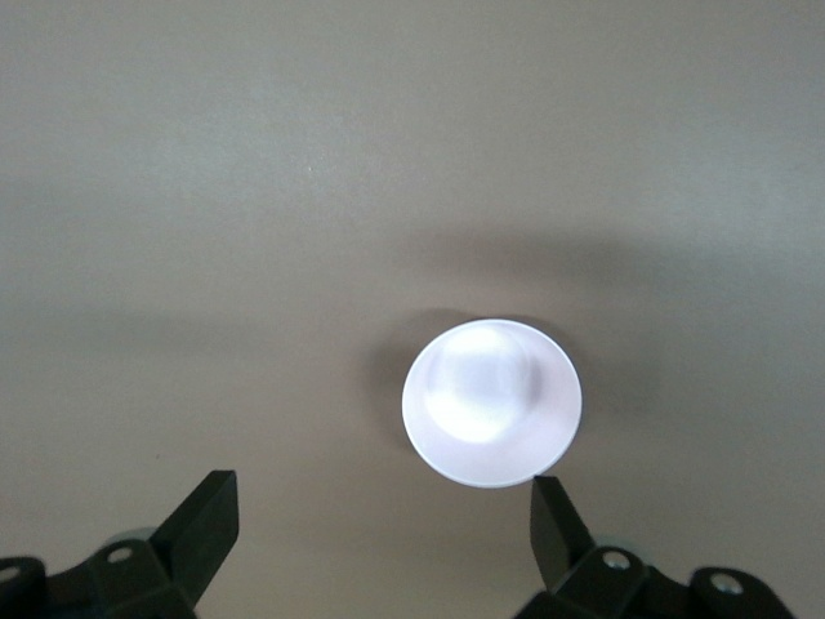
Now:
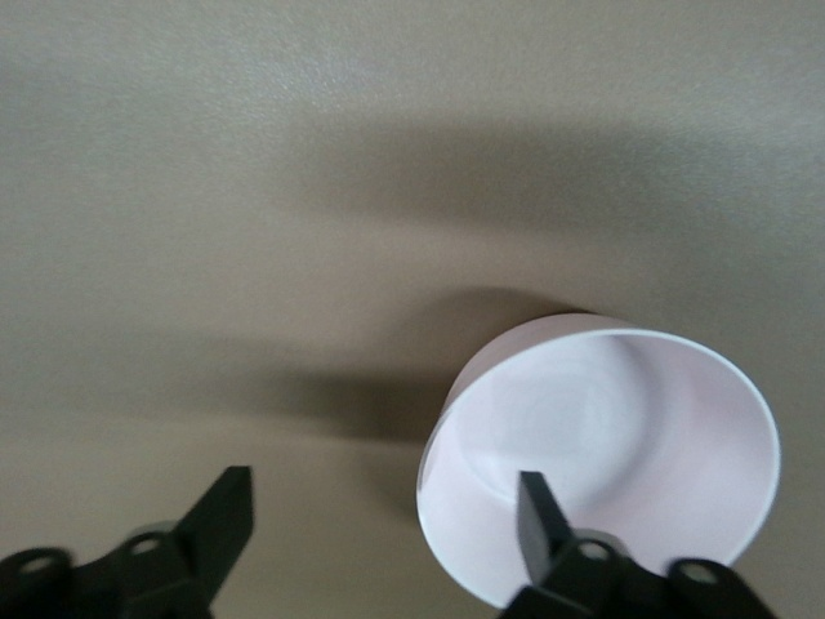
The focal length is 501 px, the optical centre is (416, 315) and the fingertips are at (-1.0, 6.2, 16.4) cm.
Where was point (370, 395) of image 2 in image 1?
[377, 363]
